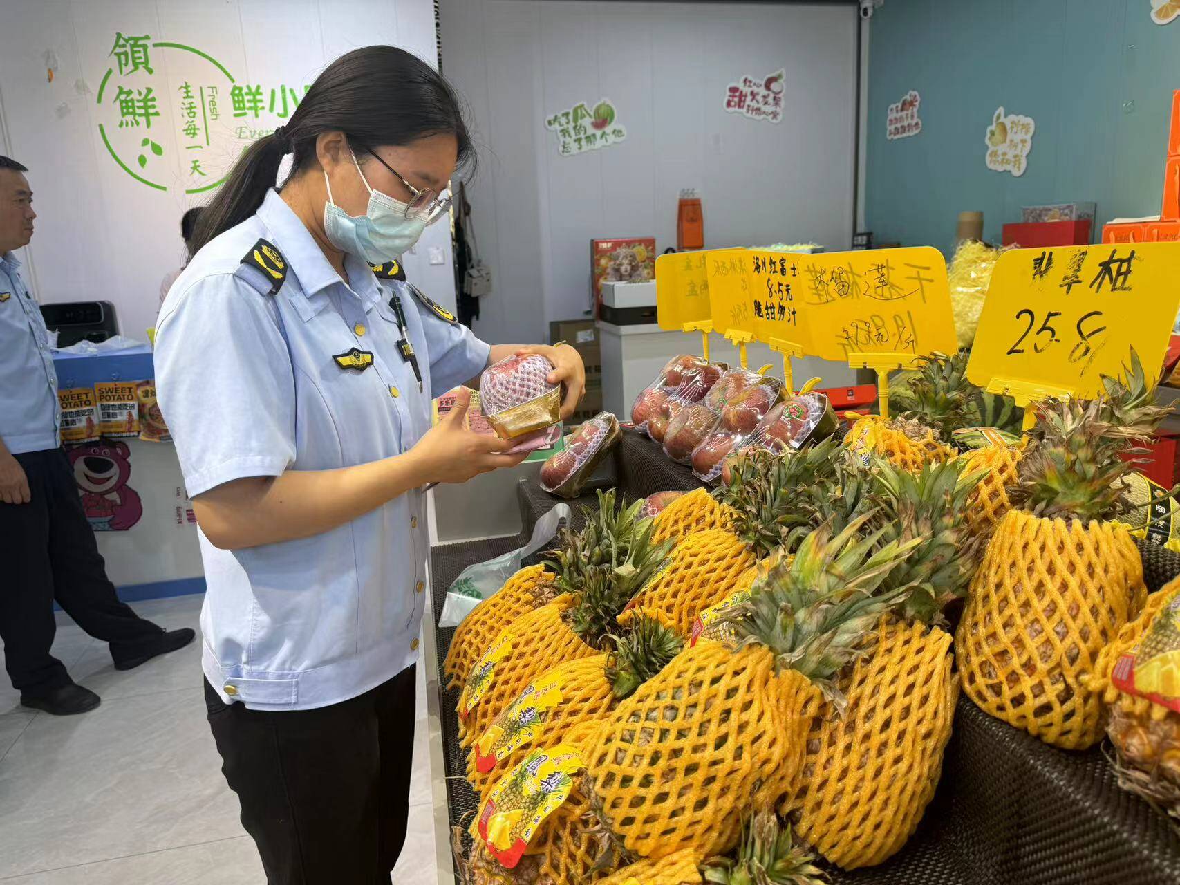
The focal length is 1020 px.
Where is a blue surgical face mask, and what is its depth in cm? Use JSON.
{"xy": [370, 225], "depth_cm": 112.6}
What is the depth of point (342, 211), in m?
1.119
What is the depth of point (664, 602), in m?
1.144
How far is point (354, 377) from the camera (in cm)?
110.1
